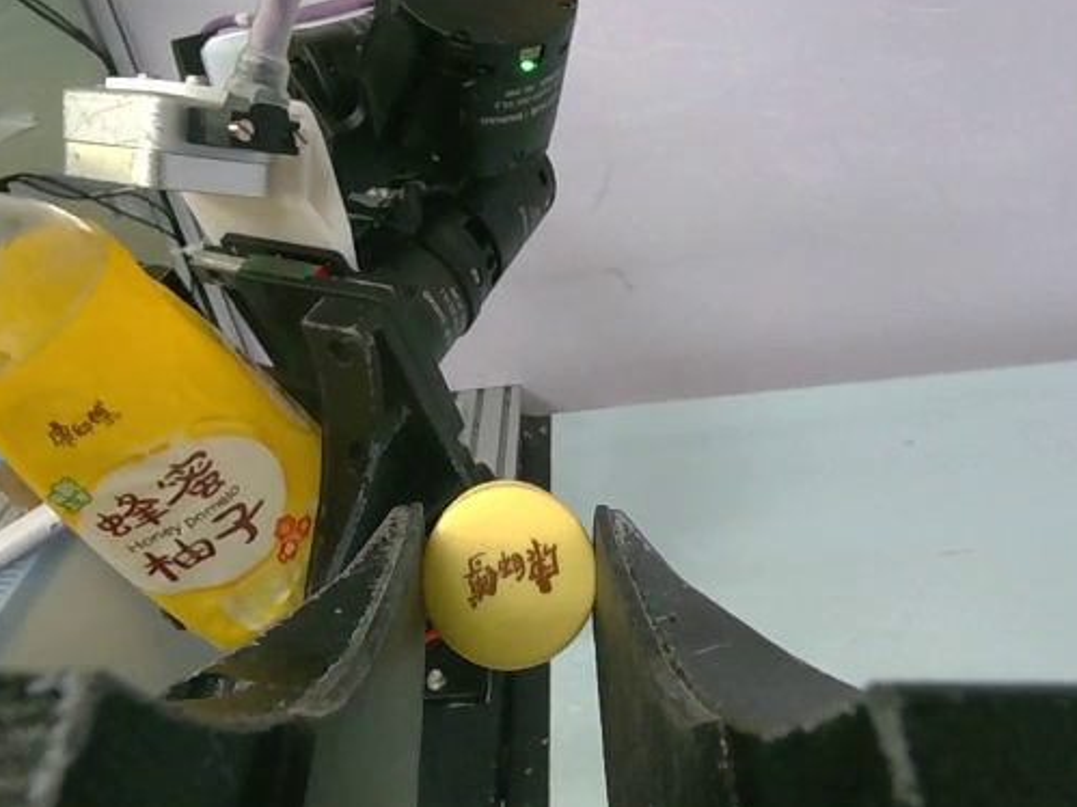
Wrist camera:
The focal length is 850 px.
Question: In a left-right flipped copy of this picture, which side would the yellow cap located at (508, 553) be on relative to the white label located at (182, 518), right or left?
Answer: Left

Question: If a grayscale depth render shows close things white and distant things black, which would be whiter, the yellow cap located at (508, 553) or the white label located at (182, 518)?
Answer: The yellow cap

Question: Cutting a taut straight cable from the camera to each object, which object, the yellow cap located at (508, 553) or the white label located at (182, 518), gets the shorter cable?
Answer: The yellow cap

Question: For someone facing the camera, would it be right to tell them the white label located at (182, 518) is on their left compared to the yellow cap located at (508, 553)?
Answer: No

Question: Turning the photo upside down by flipping it top to bottom, on which side would the bottle located at (115, 402) appear, left or right?
Answer: Left

